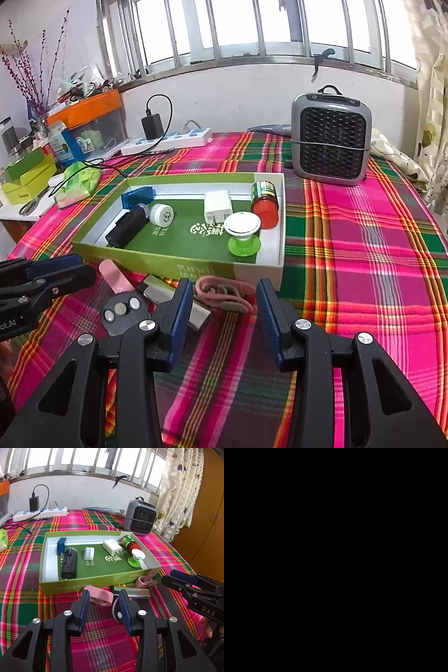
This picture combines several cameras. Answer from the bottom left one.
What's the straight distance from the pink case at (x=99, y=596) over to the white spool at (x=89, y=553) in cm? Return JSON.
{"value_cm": 9.4}
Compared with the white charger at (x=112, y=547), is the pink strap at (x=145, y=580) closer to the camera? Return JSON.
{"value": true}
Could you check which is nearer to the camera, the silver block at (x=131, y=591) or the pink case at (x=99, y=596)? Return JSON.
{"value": "pink case"}
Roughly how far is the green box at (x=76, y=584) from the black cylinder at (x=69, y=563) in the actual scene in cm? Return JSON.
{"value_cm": 4.7}
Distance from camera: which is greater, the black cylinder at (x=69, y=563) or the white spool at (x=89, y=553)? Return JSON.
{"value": "white spool"}
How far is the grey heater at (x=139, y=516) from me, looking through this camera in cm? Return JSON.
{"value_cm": 33.7}
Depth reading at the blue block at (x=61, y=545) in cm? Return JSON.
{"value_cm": 18.9}
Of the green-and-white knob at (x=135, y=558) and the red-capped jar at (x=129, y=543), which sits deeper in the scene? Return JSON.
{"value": "red-capped jar"}
